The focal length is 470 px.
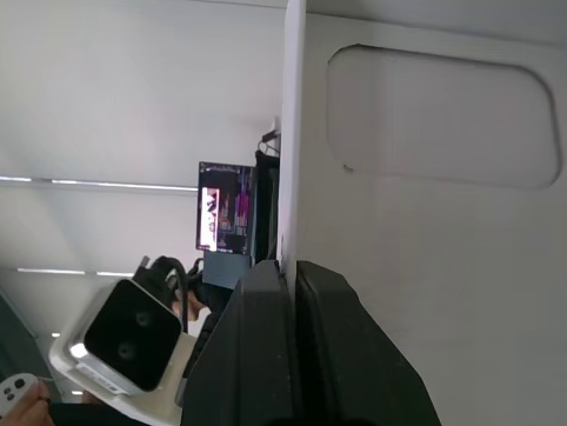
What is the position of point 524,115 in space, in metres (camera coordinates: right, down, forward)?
(0.079, -0.032, 0.160)

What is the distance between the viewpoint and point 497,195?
0.147m

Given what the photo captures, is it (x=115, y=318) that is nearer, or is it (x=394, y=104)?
(x=394, y=104)

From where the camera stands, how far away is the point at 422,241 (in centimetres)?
13.3

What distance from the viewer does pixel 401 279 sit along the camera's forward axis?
0.128 metres

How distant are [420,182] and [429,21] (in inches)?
2.13

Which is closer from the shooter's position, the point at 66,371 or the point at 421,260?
the point at 421,260

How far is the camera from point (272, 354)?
6.4cm

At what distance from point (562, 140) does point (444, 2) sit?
2.44 inches

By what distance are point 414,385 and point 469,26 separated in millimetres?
130

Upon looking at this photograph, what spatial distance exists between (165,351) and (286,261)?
14.3 centimetres

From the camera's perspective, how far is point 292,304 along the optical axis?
3.35 inches

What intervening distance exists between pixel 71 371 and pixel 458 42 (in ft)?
0.647

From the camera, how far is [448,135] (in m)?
0.148

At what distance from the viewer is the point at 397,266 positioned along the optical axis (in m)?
0.129

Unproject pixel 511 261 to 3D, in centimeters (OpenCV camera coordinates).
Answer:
(6.7, 1.4, 14.1)

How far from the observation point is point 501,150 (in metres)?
0.153

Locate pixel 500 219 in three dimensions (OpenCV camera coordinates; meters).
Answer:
(0.065, 0.002, 0.145)

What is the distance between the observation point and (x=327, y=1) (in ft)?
0.469

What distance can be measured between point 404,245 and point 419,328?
0.075 ft
